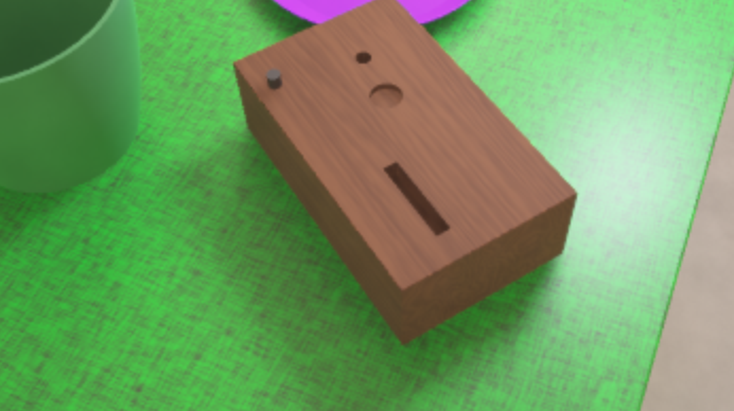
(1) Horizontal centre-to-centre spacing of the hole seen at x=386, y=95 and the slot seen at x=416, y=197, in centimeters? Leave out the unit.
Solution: 8
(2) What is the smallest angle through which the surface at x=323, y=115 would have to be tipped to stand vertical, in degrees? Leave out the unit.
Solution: 90
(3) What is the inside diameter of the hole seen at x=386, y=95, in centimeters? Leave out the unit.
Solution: 2
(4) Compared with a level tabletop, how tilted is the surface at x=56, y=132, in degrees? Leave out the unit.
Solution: 80
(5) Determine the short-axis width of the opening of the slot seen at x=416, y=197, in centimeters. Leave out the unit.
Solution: 1
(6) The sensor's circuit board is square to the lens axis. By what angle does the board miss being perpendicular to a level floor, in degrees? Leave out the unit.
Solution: 54
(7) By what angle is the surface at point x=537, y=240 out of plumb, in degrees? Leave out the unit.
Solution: 0
